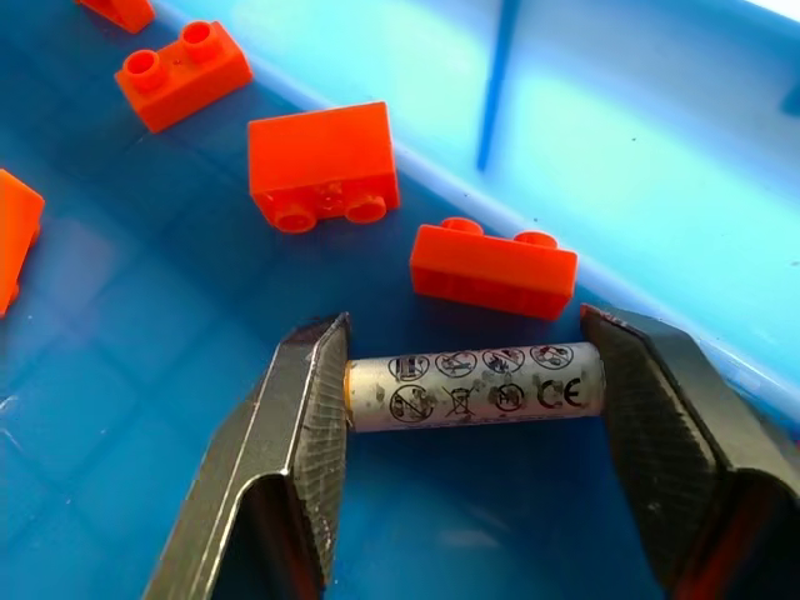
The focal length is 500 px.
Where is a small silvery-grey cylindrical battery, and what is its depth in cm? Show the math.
Location: (526, 381)
Opposite edges: (472, 351), (477, 424)
Span in the image = √((477 - 472)² + (424 - 351)²) = 73 px
True span ≈ 1.3 cm
Depth = focal length × true span / span in the image = 500 × 1.3 / 73 = 8.9 cm
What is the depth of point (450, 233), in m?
0.10
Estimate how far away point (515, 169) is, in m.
0.12
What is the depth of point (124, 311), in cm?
11.1
